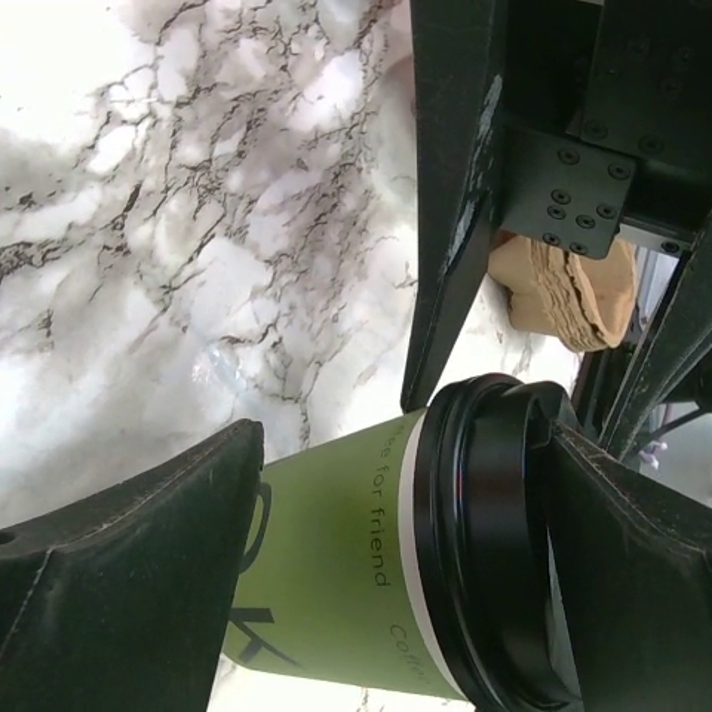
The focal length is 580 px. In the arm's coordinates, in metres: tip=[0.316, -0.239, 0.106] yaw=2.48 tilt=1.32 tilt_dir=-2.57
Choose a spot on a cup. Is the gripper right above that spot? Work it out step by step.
Cup: at (393, 530)
Where the gripper would land: (397, 436)
Gap right in the image ≈ -0.009 m
Gap up in the image ≈ -0.024 m
Image right, in the arm's axes = (cos(yaw), sin(yaw)) = (cos(2.48), sin(2.48)) = (-0.789, 0.614)
Image up, in the arm's axes = (-sin(yaw), cos(yaw)) = (-0.614, -0.789)
Move = gap right * image right + gap up * image up = -0.009 * (-0.789, 0.614) + (-0.024) * (-0.614, -0.789) = (0.022, 0.013) m
Goal = tip + move = (0.316, -0.239) + (0.022, 0.013) = (0.338, -0.226) m
Distance to move = sqrt(0.022^2 + 0.013^2) = 0.026 m
Lined up (within 0.02 m)? 0.026 >= 0.02, so no
